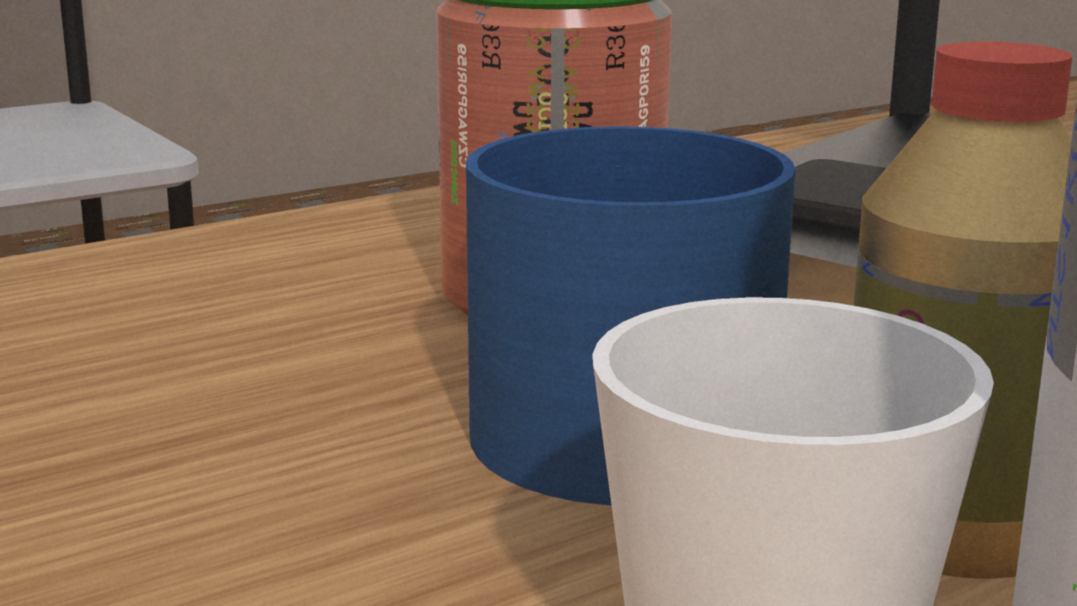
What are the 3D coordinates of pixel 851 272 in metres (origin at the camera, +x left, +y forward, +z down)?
(-0.112, 0.520, -0.011)

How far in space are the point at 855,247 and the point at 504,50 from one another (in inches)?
6.27

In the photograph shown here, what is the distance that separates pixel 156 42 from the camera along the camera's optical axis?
3.061m

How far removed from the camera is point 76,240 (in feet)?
9.739

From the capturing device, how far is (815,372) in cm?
30.0

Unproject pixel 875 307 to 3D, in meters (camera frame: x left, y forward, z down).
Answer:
(-0.080, 0.345, 0.001)

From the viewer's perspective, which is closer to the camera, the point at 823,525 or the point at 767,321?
the point at 823,525

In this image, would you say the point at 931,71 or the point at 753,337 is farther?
the point at 931,71

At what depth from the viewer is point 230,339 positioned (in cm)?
49.9

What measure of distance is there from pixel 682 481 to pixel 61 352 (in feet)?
0.993

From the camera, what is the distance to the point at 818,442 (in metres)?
0.235

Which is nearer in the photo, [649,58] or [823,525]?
[823,525]

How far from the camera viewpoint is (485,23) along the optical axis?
471 millimetres

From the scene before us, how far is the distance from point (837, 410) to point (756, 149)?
134 millimetres

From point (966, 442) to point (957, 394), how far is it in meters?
0.025

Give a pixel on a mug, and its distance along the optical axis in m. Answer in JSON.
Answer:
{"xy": [600, 273], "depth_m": 0.363}

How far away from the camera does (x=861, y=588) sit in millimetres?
249

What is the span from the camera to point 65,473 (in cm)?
40.1
